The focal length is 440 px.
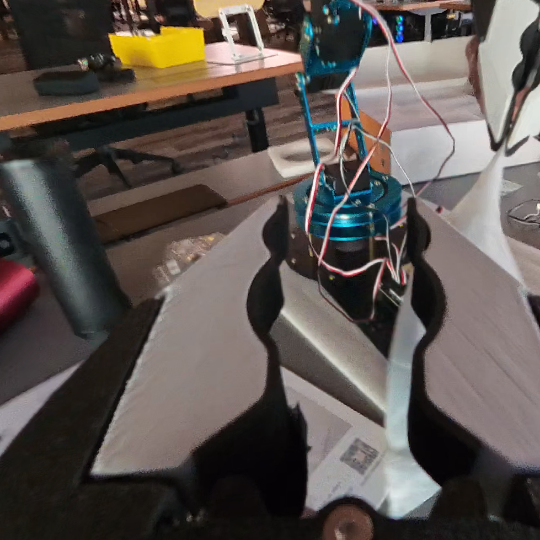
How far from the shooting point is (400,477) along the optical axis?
290 mm

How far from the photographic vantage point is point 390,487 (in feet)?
0.943

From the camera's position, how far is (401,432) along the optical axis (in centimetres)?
30.7

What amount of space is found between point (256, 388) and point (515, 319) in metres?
0.051

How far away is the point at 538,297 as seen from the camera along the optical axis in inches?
3.35

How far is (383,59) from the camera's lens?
1.105m

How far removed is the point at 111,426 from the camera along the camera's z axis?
2.94 inches

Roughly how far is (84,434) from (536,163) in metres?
0.771

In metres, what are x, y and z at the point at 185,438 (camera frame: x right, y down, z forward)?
(-0.011, 0.025, 0.071)

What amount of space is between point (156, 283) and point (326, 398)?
26.1cm

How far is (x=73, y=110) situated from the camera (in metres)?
1.240

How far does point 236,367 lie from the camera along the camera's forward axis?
8.0 centimetres

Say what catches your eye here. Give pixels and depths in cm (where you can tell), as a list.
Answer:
- bag [483, 219]: 20.2 cm
- white box [426, 116]
- white strip [401, 390]

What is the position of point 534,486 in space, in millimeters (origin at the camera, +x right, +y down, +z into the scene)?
(36, 29, 56)
